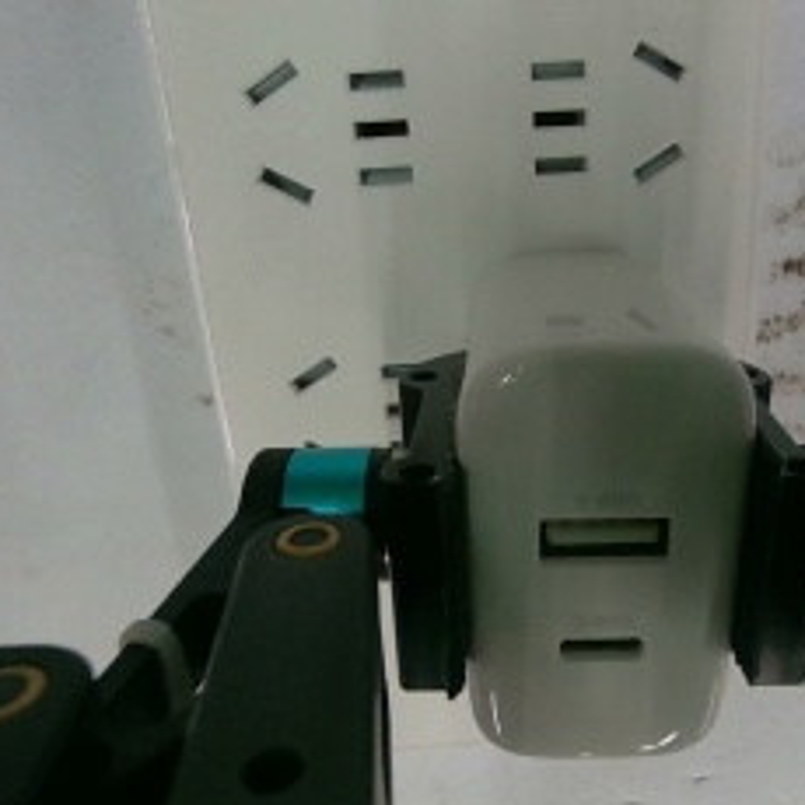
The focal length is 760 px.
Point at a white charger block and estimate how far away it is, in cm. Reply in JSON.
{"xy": [610, 407], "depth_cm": 7.9}
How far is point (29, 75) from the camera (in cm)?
12.5
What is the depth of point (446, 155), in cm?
10.8
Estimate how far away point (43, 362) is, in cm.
14.2
